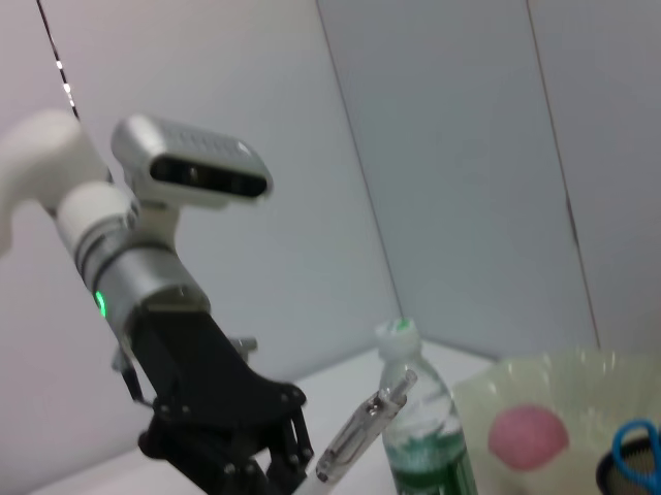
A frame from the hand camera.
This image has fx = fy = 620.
<question>Compute the depth of the pink peach in camera coordinates. [centimetres] Format: JSON</question>
<answer>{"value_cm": 51.9}</answer>
